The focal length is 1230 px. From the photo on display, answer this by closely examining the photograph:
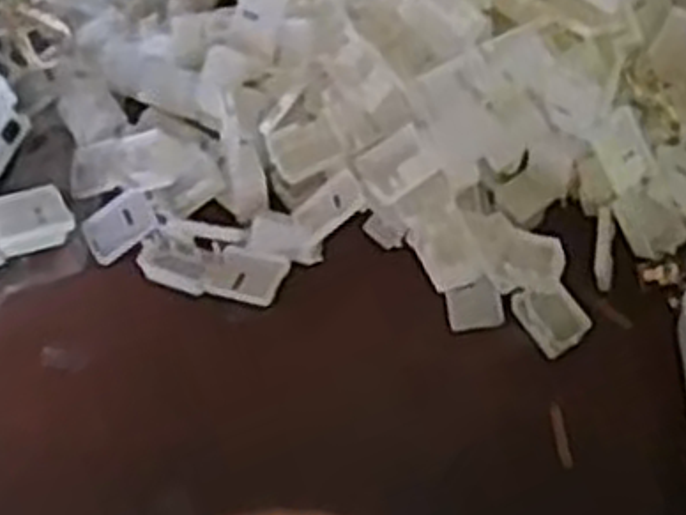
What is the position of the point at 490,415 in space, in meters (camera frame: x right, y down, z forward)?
(0.052, 0.055, 0.427)

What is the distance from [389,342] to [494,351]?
3.7 cm

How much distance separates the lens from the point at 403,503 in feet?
1.365

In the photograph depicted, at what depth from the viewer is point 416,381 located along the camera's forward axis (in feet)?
1.423

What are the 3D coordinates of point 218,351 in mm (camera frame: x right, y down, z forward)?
(-44, 34, 451)

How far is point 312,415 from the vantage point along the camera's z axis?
43.3 cm

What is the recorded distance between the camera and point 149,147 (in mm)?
456

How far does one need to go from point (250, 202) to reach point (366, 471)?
0.110m

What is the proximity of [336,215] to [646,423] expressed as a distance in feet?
0.431

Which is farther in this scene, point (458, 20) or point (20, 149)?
point (20, 149)

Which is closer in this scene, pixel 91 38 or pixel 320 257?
pixel 320 257

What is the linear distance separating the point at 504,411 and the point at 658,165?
105mm

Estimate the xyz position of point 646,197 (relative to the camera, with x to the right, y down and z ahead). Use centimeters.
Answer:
(10.9, -2.2, 43.7)

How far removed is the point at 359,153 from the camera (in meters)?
0.447

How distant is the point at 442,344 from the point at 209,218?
0.103 meters

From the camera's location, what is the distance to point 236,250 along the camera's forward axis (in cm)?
45.5

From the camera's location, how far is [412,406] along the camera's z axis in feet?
1.409

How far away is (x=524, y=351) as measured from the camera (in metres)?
0.437

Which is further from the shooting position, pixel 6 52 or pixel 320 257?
pixel 6 52

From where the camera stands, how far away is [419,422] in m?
0.427

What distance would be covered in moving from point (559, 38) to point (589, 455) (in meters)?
0.148
